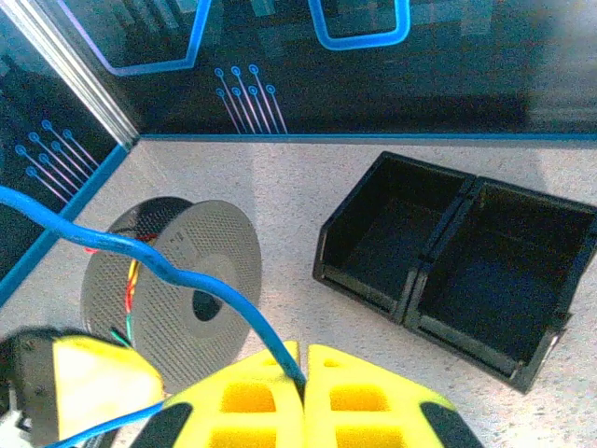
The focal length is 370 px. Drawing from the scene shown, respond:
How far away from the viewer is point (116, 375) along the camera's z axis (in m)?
0.203

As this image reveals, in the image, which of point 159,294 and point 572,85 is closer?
point 159,294

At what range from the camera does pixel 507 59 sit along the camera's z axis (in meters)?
0.463

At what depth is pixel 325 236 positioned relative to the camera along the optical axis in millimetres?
419

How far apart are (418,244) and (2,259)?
2.440ft

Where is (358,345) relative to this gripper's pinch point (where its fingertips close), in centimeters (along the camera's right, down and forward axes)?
(6.4, 9.7, 31.4)

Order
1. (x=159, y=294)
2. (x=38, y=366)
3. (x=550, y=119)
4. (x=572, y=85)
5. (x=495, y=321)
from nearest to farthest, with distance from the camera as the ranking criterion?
(x=38, y=366) < (x=159, y=294) < (x=495, y=321) < (x=572, y=85) < (x=550, y=119)

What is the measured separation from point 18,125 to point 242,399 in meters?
0.831

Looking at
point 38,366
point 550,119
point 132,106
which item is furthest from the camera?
point 132,106

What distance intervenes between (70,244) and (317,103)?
52.4cm

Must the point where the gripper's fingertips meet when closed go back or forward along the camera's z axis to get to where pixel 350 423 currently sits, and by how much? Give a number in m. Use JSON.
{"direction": "back", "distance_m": 0.034}

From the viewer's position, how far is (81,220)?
71.6cm

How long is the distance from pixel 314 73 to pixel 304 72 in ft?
0.057

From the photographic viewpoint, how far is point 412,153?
0.562 meters

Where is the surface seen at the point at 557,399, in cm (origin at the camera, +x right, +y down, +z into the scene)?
(23.2, 15.5, 32.5)

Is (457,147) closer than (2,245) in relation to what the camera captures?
Yes

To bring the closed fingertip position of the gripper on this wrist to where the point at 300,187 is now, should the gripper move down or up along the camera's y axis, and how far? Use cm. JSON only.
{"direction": "up", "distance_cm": 10.0}

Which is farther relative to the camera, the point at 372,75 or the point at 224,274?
the point at 372,75

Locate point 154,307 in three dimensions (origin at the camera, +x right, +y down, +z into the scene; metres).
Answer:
(-0.125, 0.069, 0.314)

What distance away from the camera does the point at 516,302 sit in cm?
38.1

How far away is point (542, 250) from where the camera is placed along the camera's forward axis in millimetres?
405

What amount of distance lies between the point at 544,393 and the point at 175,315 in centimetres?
34.6

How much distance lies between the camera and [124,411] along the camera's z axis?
8.07 inches

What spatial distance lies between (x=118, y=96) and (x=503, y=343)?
851mm

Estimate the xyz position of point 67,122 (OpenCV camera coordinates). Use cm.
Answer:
(-49.0, -22.2, 76.3)

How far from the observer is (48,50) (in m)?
0.702

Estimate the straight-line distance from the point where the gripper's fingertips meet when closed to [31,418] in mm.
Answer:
200
